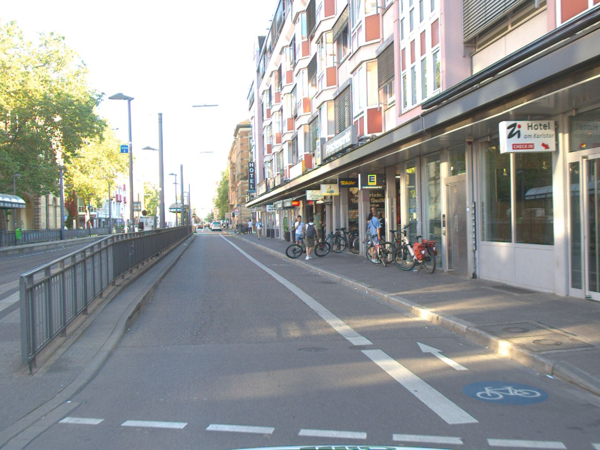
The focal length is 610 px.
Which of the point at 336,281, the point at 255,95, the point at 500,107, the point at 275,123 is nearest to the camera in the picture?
the point at 500,107

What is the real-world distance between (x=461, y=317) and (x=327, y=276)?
886cm

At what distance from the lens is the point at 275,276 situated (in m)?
17.4

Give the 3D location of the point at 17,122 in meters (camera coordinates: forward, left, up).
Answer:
(62.78, 28.91, 10.07)

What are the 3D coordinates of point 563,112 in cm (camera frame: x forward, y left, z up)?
(963, -424, 173)

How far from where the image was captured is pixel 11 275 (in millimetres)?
21129

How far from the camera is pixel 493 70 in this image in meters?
10.0

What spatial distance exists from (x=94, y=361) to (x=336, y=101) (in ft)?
68.7

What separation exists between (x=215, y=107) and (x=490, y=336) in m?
33.9

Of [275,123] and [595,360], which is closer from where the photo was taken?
[595,360]

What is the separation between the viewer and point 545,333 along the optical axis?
7445mm

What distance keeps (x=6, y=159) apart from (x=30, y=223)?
91.3ft

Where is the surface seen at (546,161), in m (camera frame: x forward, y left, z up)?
(10.91, -4.50, 1.10)

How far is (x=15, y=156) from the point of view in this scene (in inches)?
2170

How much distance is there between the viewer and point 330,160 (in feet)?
81.9

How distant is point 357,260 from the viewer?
72.2 feet

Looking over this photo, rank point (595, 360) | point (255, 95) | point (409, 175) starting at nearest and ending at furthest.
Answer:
point (595, 360)
point (409, 175)
point (255, 95)

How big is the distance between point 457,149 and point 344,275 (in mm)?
4363

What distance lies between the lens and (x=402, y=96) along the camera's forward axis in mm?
16467

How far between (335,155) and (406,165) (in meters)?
5.05

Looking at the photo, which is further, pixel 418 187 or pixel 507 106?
pixel 418 187

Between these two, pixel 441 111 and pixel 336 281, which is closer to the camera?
pixel 441 111

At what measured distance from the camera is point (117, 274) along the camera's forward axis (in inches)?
483
